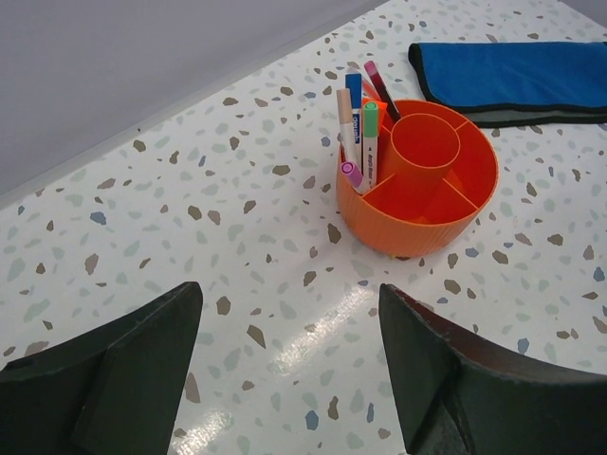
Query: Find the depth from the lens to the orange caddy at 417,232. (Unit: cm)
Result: 32.6 cm
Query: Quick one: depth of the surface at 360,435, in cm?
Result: 32.7 cm
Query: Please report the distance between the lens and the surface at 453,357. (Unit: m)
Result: 0.077 m
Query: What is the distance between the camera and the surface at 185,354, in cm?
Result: 12.9 cm
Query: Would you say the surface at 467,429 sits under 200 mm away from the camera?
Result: yes
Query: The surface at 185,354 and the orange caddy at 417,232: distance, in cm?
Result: 24.4 cm
